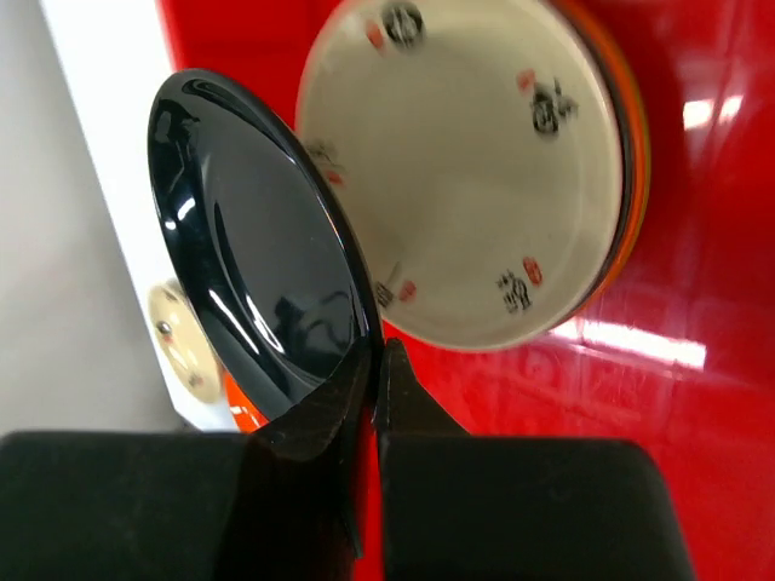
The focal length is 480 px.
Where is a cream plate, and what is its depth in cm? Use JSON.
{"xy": [178, 333], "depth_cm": 56.7}
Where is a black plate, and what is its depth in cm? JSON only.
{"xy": [268, 260], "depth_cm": 18.5}
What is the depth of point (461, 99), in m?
0.177
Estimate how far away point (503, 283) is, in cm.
19.2
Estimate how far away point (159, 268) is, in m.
0.546
